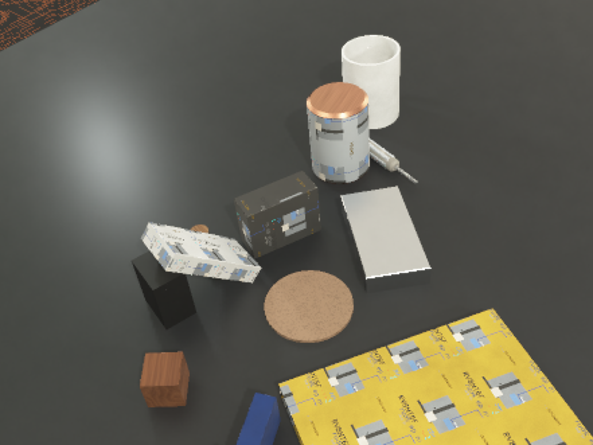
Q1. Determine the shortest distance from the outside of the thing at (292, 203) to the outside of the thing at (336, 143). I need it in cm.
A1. 5.7 centimeters

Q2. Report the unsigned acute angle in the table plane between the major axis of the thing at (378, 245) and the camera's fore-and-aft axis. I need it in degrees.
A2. 4 deg

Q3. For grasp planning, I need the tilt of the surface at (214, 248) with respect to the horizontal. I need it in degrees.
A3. 43 deg

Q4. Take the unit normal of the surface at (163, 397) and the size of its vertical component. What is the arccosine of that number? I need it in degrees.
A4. 90 deg

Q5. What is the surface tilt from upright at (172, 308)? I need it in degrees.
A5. 0 deg

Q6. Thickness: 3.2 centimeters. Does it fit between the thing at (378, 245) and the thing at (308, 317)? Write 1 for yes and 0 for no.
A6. 0

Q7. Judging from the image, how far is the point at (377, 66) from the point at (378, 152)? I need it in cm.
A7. 11.0 centimeters

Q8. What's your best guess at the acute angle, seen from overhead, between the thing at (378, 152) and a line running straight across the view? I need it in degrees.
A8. 56 deg

